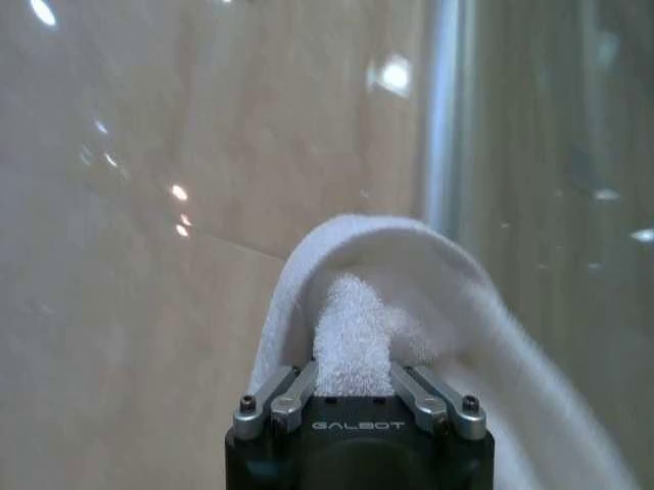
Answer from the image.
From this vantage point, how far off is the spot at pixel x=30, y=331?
34.1 centimetres
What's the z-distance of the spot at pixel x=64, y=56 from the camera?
39.4 centimetres
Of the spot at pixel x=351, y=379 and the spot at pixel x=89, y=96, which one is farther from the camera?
the spot at pixel x=89, y=96
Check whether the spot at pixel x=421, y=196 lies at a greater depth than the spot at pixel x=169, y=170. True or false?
true
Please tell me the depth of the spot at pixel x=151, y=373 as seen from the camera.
36.5 centimetres
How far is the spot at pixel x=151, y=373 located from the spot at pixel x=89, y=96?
26.0 centimetres
